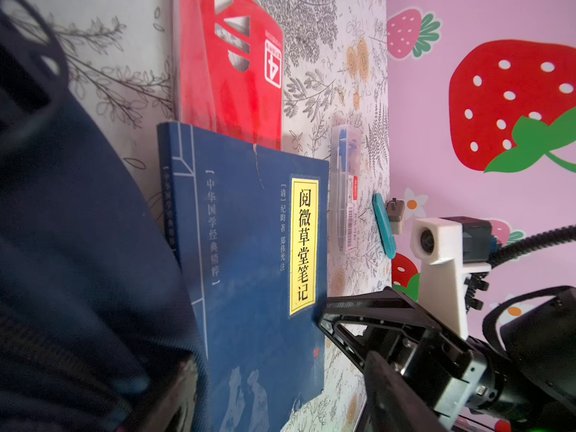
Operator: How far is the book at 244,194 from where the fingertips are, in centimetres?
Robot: 7.6 cm
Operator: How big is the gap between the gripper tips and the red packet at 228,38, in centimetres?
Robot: 15.4 cm
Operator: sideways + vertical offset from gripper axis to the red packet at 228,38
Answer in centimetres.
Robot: left 2.7 cm, up 11.4 cm
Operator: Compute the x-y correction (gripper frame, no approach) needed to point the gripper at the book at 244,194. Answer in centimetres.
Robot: left 1.8 cm, up 4.5 cm
